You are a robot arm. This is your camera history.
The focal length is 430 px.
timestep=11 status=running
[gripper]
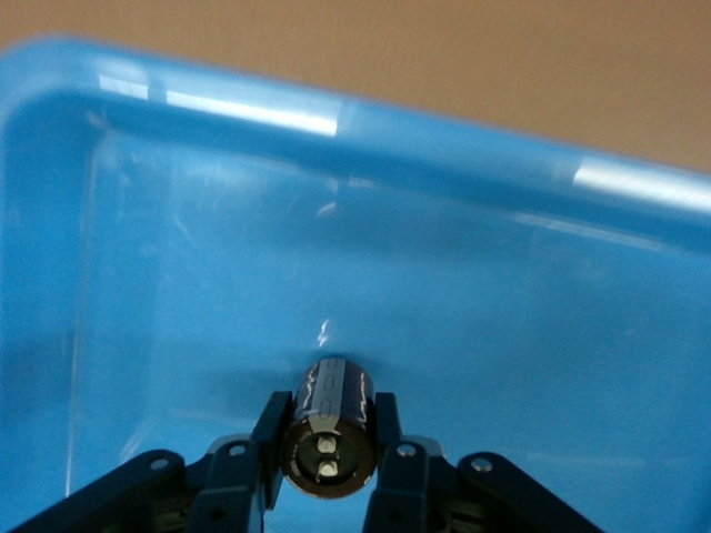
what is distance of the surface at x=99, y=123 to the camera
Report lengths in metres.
0.147
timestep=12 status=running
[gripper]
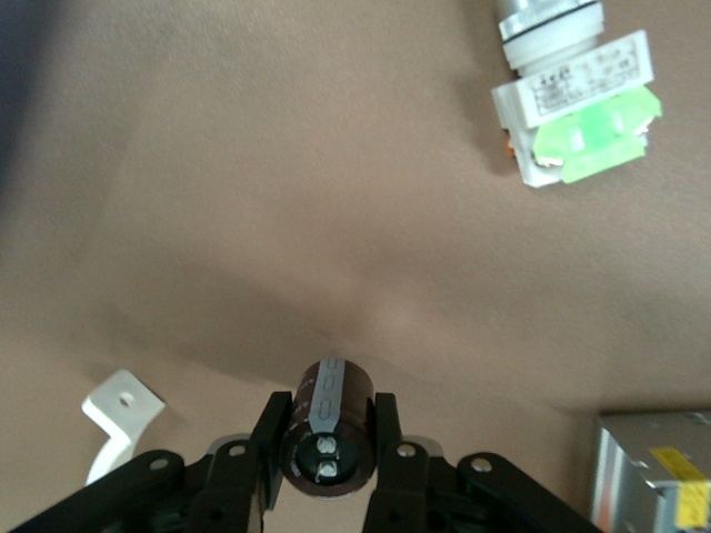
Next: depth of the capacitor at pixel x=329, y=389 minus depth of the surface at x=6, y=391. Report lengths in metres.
-0.049
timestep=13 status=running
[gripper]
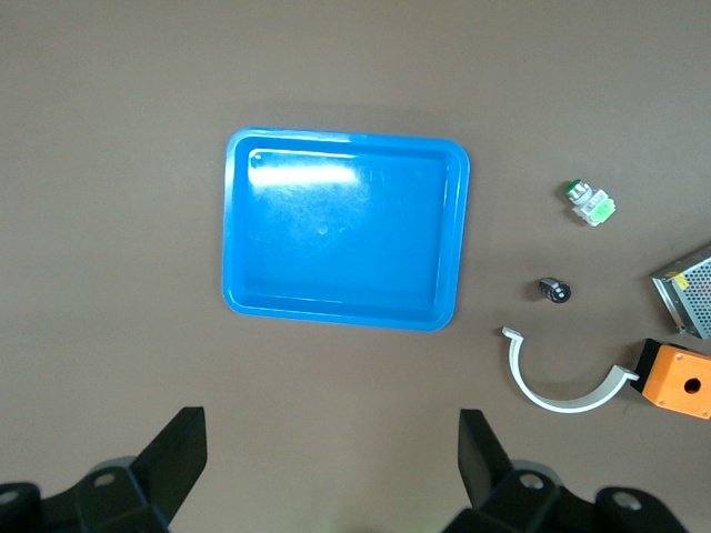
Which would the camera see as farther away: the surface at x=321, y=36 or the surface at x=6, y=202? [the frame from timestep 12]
surface at x=6, y=202
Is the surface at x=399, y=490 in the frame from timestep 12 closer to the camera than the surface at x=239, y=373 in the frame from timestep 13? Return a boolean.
True
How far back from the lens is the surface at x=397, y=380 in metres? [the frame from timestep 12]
0.187
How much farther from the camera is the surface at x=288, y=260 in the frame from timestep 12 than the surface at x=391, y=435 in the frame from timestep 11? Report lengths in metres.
0.042
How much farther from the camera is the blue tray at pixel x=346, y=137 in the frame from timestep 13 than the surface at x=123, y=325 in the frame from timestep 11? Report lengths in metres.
0.406
